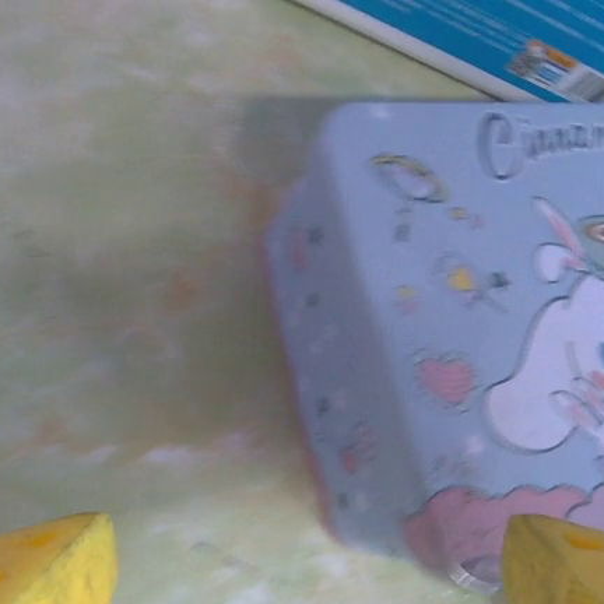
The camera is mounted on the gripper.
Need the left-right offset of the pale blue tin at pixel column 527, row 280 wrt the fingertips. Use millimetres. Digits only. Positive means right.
61

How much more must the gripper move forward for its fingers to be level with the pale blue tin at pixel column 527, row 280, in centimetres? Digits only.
7.4

